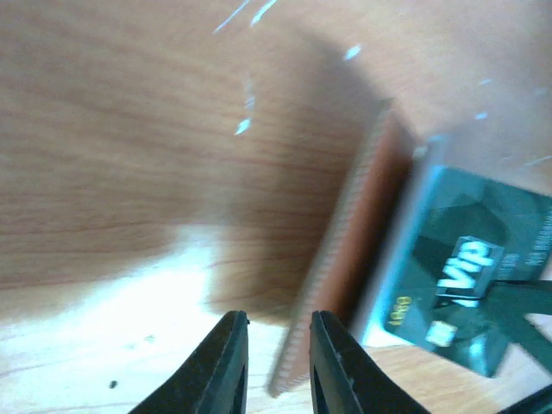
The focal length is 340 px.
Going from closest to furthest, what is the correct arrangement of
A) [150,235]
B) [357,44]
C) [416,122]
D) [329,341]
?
[329,341]
[150,235]
[357,44]
[416,122]

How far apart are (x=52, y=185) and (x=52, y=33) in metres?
0.038

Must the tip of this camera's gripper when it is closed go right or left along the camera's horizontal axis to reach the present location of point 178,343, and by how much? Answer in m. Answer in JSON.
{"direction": "left", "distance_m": 0.036}

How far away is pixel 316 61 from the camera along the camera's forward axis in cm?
12.3

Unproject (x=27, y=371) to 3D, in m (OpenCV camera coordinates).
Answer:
(-0.073, 0.048, 0.099)

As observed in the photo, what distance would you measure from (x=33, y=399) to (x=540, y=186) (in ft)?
1.077

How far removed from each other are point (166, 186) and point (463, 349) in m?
0.142

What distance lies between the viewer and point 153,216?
0.107 metres

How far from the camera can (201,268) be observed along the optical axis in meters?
0.121

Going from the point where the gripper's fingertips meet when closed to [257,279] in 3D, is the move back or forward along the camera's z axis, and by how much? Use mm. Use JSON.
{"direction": "forward", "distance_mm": 40}

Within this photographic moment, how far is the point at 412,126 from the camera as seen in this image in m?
0.160

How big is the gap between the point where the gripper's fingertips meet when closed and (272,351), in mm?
63

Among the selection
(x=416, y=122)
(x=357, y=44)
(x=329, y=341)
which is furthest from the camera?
(x=416, y=122)

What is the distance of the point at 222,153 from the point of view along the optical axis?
11.3cm

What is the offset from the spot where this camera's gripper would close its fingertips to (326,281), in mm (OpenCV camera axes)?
(16, -11, 15)

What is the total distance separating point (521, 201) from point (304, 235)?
9.2cm

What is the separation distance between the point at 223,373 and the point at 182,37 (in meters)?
0.089

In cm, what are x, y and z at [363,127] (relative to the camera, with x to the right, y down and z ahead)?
(3.8, -3.4, 14.4)

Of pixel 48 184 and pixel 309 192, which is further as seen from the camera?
pixel 309 192

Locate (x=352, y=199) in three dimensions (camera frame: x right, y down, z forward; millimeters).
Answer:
(25, -3, 108)

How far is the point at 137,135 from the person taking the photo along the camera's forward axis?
3.85 inches

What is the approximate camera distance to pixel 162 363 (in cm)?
12.2

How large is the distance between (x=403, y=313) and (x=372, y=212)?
60mm

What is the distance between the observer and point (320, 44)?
122mm

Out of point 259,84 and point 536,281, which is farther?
point 536,281

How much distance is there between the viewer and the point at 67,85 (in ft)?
0.282

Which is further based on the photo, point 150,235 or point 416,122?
point 416,122
